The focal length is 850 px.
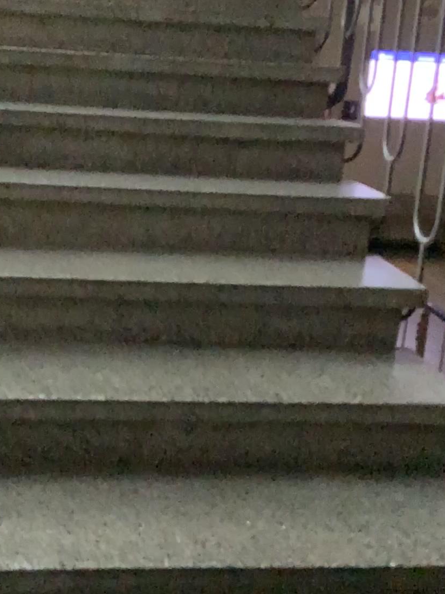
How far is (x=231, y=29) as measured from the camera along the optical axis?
9.40ft

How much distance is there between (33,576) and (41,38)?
75.8 inches

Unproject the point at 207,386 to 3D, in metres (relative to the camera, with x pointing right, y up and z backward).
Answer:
(-0.03, -0.18, -1.68)

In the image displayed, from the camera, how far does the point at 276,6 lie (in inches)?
119

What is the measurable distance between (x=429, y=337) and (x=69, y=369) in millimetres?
866

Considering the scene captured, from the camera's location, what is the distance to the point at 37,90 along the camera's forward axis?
252 cm

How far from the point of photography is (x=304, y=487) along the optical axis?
1.67m

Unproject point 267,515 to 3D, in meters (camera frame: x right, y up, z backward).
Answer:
(0.08, -0.39, -1.53)

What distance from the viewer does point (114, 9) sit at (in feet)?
9.53

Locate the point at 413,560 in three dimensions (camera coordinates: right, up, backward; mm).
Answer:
(314, -434, -1436)

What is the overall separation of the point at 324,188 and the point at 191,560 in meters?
1.19

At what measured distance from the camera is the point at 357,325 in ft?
6.49

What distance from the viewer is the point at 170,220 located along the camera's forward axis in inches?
85.0

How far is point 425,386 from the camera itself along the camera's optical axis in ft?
5.84

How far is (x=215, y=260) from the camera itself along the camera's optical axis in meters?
2.12

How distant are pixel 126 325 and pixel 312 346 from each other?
43cm

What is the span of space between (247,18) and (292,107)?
1.54ft

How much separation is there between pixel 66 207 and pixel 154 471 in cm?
78
